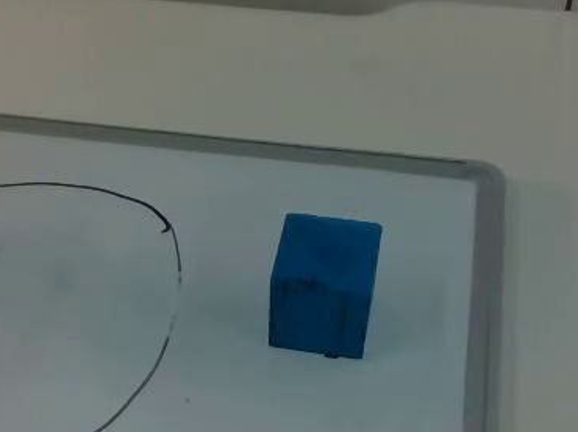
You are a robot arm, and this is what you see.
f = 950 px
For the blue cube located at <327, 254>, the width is 1.9 in.
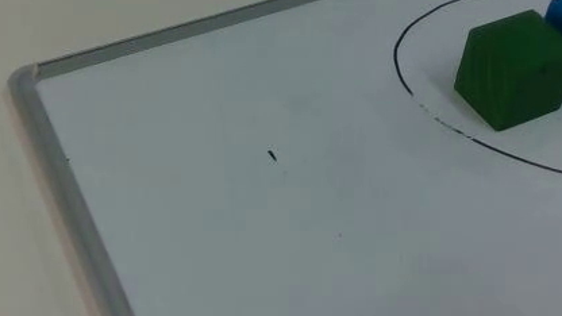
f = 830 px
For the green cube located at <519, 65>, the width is 3.0 in.
